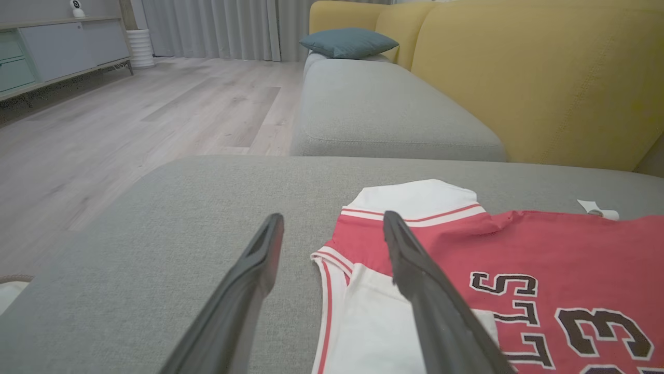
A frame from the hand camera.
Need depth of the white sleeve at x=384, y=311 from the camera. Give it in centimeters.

The camera is 20.3 cm from the white sleeve at x=384, y=311.

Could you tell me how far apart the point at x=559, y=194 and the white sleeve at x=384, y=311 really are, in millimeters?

I'd say 355 mm.

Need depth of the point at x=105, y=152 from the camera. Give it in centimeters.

The depth is 115.7 cm.

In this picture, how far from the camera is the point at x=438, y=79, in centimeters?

The depth is 112.0 cm.

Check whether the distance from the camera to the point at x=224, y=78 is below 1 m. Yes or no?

No.

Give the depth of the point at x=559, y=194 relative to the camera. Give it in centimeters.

Close to 36.8 cm.

